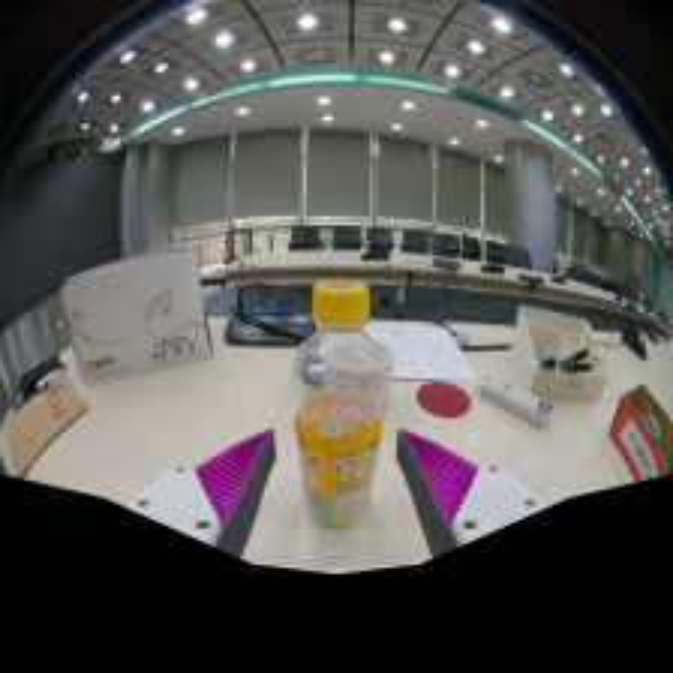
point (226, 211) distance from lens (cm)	425.3
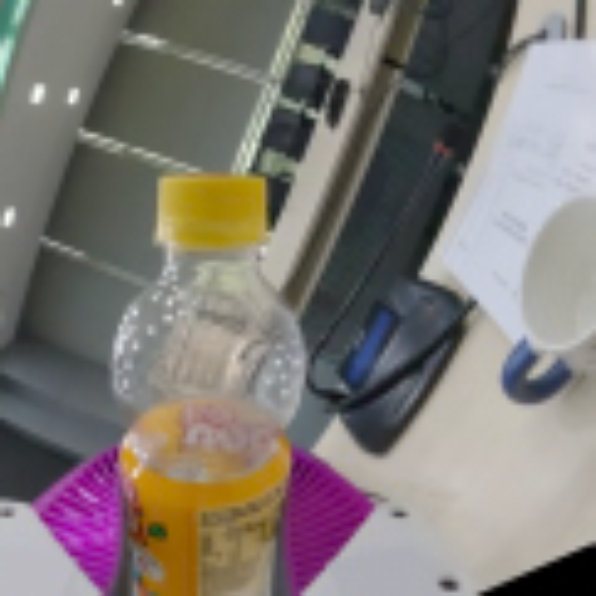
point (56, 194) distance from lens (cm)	440.7
